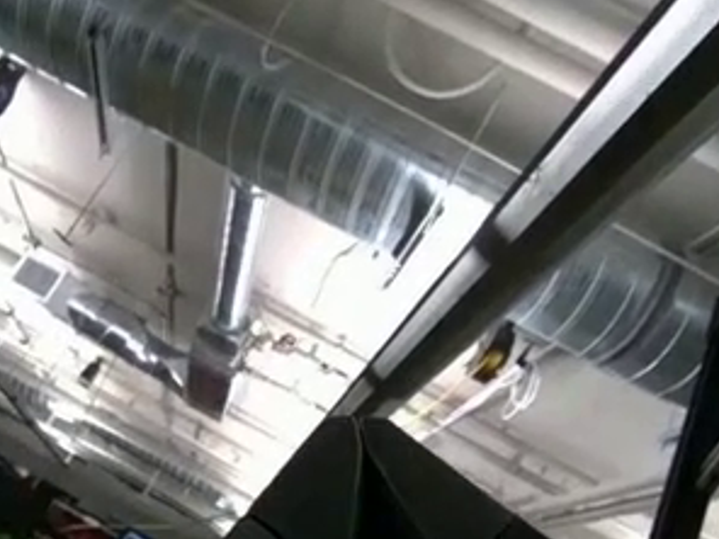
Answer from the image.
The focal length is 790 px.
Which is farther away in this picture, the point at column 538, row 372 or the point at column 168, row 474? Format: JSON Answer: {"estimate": "point at column 168, row 474"}
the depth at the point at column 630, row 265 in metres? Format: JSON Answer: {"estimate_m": 2.45}
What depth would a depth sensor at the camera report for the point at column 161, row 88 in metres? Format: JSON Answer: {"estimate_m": 2.46}
